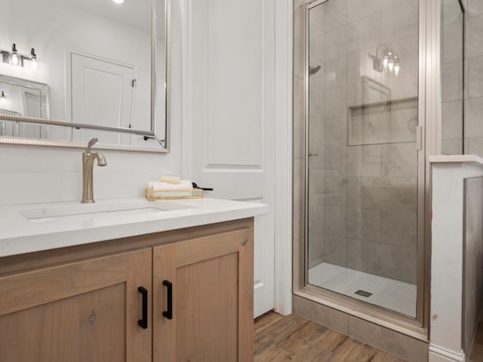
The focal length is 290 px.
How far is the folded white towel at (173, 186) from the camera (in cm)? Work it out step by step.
Endpoints: (147, 186), (192, 184)
True size ≈ 19.2 cm
Size in the image = √((192 - 147)² + (186 - 184)²) = 45 px
Depth = focal length · true size / size in the image = 290 · 19.2 / 45 = 123.7 cm
